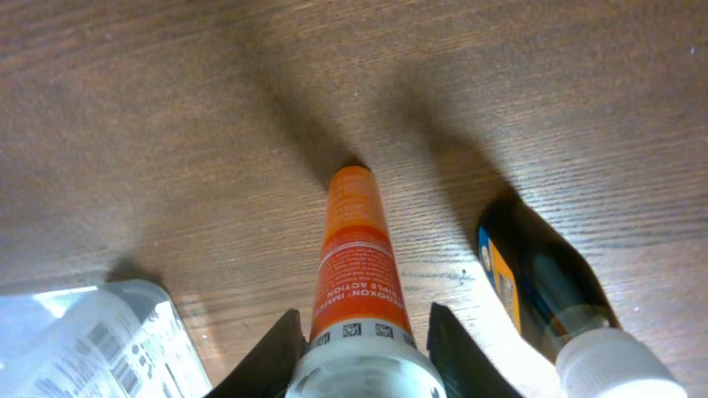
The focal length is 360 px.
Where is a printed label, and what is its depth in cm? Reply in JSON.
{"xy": [498, 270], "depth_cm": 17.2}
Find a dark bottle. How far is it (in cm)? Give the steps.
Location: (544, 282)
Opposite edges: (530, 343), (601, 290)
Apparent size = sqrt((601 - 530)^2 + (343 - 290)^2) = 89 px
True size: about 3.4 cm
Depth = focal length * true size / apparent size = 360 * 3.4 / 89 = 13.8 cm
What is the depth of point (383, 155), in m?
0.194
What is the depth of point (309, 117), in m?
0.188
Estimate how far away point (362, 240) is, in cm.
11.9
